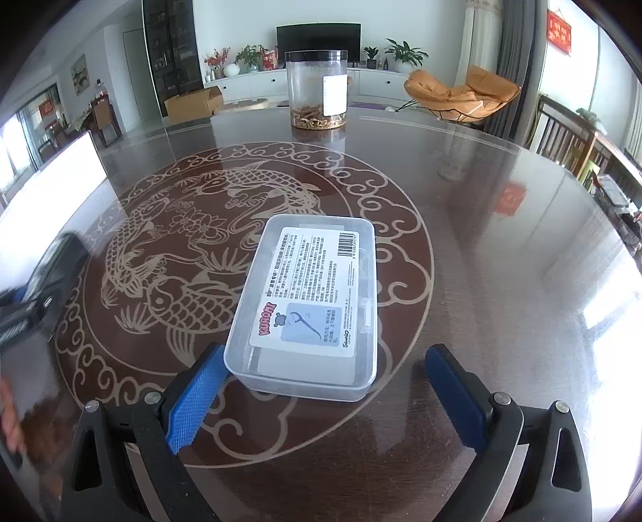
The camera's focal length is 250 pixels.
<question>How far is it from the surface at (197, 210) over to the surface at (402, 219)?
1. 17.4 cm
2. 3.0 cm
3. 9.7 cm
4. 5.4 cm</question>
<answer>1</answer>
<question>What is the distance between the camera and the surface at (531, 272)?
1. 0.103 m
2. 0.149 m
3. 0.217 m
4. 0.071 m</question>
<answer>2</answer>
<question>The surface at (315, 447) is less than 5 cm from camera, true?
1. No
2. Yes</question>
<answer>1</answer>
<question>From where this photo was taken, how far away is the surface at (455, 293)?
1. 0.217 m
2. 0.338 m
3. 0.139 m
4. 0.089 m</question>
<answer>3</answer>
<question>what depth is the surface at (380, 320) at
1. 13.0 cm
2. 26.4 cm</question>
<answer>1</answer>
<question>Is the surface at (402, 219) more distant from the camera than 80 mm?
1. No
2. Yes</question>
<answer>2</answer>
